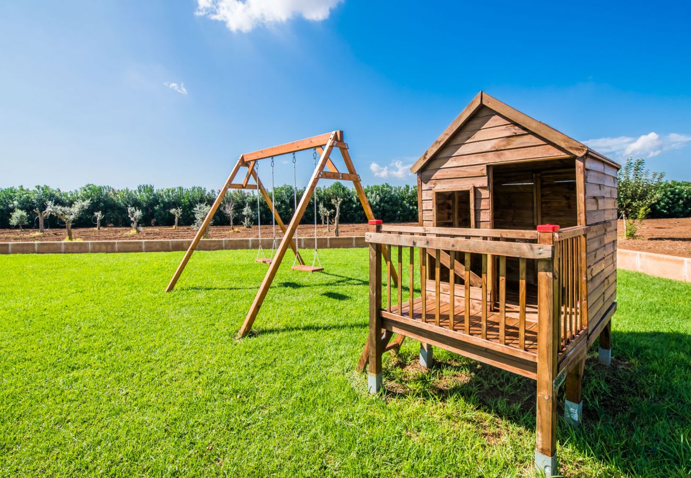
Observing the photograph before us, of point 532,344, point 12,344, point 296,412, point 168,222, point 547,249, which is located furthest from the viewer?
point 168,222

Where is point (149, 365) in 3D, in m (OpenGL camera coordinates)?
(-2.13, -1.37, -3.54)

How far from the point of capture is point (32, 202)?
1686 centimetres

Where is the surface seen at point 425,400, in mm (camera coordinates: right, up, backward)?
(743, -1497, -3039)

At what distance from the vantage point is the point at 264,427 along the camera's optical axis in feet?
8.54

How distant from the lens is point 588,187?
9.27ft

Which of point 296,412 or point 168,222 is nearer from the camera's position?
point 296,412

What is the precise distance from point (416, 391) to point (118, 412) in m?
2.64

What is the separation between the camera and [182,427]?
2588 mm

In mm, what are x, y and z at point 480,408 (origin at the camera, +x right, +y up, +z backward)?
(1211, -1516, -2932)

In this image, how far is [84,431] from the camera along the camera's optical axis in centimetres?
253

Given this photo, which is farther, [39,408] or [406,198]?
[406,198]

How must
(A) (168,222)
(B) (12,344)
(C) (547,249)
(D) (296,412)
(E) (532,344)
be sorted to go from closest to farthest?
1. (C) (547,249)
2. (E) (532,344)
3. (D) (296,412)
4. (B) (12,344)
5. (A) (168,222)

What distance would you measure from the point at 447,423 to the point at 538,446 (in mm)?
730

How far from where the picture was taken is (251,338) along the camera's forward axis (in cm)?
428

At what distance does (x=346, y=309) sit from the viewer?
5.38 m

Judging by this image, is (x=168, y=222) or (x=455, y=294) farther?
(x=168, y=222)

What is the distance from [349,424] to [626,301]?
18.8 ft

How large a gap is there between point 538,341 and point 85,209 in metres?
21.4

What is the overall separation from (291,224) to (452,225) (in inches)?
87.2

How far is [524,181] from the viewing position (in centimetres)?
484

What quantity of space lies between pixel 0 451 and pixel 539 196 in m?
6.15

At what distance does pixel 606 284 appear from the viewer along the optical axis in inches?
140
